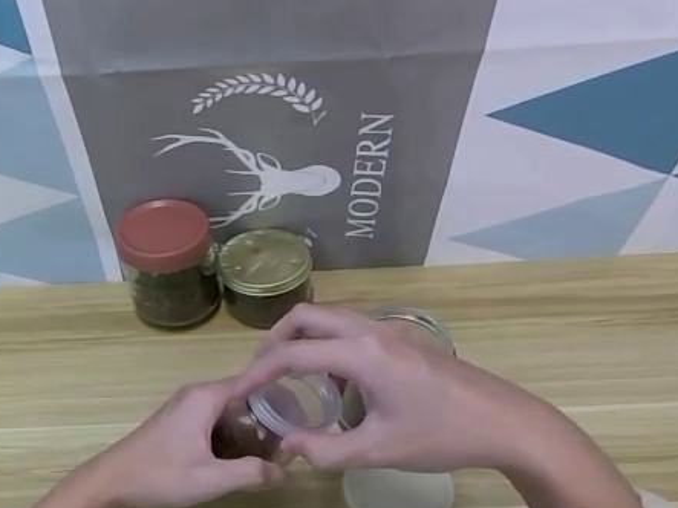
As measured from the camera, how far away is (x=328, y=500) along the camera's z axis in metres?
0.533

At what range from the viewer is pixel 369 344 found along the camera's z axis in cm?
35.5

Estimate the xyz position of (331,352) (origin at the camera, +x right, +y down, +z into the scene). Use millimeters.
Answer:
(-4, 57, 367)

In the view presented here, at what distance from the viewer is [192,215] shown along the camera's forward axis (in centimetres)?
59.5

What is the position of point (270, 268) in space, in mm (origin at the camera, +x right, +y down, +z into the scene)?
(-60, 14, 622)

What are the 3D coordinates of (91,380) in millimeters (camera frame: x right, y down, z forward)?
(-218, 124, 599)

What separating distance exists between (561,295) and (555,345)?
3.02 inches

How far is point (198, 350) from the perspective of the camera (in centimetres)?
63.8

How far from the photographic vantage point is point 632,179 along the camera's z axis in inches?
25.93

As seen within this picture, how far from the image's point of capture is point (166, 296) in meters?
0.620

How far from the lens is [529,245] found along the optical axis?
0.719 m

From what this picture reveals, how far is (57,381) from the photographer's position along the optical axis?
1.949 ft

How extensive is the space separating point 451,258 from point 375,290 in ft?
0.263

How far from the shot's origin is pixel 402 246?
0.697 m
